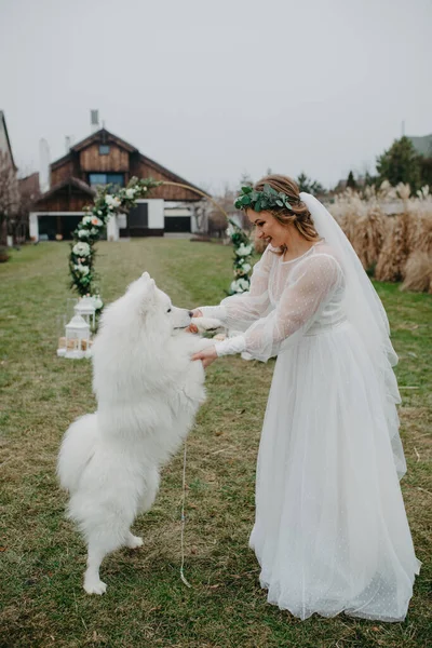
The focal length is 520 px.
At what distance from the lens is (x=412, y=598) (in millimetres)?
2887

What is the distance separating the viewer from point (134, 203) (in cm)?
927

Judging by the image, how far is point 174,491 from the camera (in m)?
4.09

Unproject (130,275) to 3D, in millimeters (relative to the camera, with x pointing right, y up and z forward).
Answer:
(-2788, 1561, 16828)

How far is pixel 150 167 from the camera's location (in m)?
38.3

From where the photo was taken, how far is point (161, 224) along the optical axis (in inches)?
1572

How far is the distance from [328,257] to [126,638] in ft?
7.15

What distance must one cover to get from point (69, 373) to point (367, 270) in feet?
36.2

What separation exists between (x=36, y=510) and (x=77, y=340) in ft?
14.2

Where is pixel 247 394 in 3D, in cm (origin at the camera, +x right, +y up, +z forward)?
(38, -85, 625)

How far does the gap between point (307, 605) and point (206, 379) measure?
14.0ft

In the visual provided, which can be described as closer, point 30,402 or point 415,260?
point 30,402

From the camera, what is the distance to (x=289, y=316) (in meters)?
2.62

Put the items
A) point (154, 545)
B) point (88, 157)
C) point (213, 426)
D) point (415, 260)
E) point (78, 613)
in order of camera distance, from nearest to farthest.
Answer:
1. point (78, 613)
2. point (154, 545)
3. point (213, 426)
4. point (415, 260)
5. point (88, 157)

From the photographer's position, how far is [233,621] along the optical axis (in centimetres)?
273

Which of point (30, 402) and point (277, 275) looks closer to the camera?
point (277, 275)

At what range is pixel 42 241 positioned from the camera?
3728cm

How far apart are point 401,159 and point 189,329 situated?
115 feet

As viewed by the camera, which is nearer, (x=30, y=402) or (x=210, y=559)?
(x=210, y=559)

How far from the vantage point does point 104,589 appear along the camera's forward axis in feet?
9.70

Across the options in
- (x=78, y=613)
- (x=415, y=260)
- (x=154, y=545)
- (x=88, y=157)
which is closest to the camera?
(x=78, y=613)

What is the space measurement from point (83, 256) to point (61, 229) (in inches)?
1201

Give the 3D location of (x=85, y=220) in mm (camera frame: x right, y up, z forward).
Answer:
(-2260, 1791, 9000)
